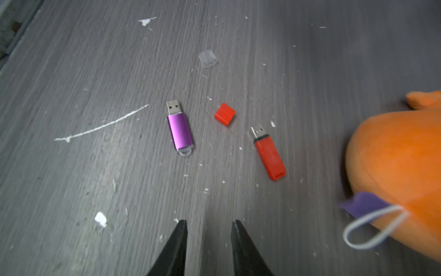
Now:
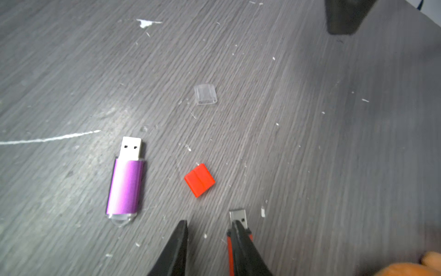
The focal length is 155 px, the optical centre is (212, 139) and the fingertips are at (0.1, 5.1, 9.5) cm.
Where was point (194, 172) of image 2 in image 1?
[220, 109]
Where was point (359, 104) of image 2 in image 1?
[319, 31]
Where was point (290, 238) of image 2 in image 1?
[295, 134]
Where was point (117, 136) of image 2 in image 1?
[160, 105]
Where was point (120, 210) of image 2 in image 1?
[184, 144]
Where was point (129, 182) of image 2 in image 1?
[182, 126]
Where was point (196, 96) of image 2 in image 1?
[201, 62]
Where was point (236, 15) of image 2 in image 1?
out of view
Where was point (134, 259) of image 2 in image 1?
[202, 173]
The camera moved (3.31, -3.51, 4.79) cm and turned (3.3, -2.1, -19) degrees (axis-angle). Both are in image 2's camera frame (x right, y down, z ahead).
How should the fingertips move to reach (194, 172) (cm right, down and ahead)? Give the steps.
Match in image 1: (220, 109)
Lens distortion: small, but non-square pixels can throw off triangulation
Estimated depth ≈ 10.8 cm
Right of the camera ≈ -1.3 cm
Down from the camera ≈ 2.1 cm
Offset = (right, down, depth) − fingertips = (-1.3, 2.1, 10.8) − (0.1, 5.1, 9.5) = (-1.4, -3.0, 1.3) cm
If I closed now, would that point be between the fingertips? no
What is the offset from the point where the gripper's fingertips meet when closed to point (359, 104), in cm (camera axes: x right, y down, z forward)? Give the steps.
Match in image 1: (319, 31)
Lens distortion: small, but non-square pixels can throw off triangulation
Estimated depth ≈ 17.4 cm
Right of the camera ≈ 16.6 cm
Down from the camera ≈ -3.7 cm
Offset = (right, down, depth) − fingertips = (16.6, -3.7, 17.4) − (0.1, 5.1, 9.5) = (16.5, -8.8, 7.9) cm
If I closed now, would that point be between the fingertips? no
